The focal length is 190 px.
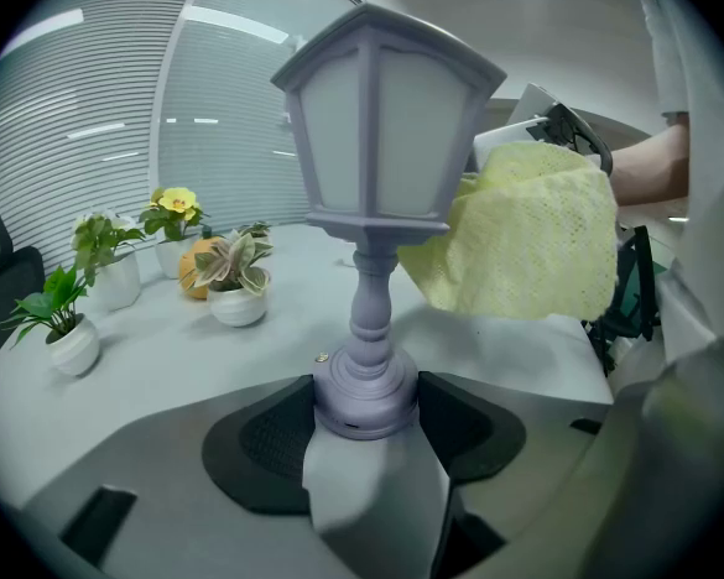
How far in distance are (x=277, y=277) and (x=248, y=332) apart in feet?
0.444

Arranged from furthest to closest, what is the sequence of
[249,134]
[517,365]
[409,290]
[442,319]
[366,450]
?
[249,134]
[409,290]
[442,319]
[517,365]
[366,450]

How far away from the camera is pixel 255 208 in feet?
2.336

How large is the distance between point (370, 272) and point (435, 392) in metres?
0.063

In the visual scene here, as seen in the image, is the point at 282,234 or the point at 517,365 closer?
the point at 517,365

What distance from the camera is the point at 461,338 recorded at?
172mm

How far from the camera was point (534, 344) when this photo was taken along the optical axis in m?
0.157

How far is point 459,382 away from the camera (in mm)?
75

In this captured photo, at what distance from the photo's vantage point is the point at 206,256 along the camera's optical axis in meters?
0.129

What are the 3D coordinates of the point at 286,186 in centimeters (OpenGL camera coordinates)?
(-36.2, 48.7, -78.0)

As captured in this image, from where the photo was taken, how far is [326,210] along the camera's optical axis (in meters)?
0.060

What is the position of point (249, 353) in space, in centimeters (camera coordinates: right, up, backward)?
(-9.5, -5.4, -14.1)

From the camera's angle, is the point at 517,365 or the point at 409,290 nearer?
the point at 517,365

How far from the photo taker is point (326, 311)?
0.681 feet

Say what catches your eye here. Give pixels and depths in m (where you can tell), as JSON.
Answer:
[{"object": "lilac lantern lamp", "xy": [374, 124], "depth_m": 0.035}, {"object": "yellow cloth", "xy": [530, 238]}]

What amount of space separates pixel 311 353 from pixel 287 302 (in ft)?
0.301

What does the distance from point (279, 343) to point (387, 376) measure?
104mm

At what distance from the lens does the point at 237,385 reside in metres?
0.112
